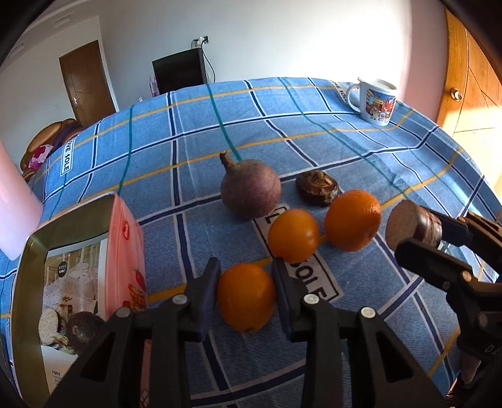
- Say how far the orange at pixel (x=246, y=297) is from the open pink tin box at pixel (x=94, y=251).
- 6.2 inches.
- How much distance separates the camera from the dark brown wrinkled fruit?
- 6.2 inches.
- Distance from the printed mug at pixel (x=376, y=102) to the purple round root at pixel (x=250, y=188)?
- 14.4 inches.
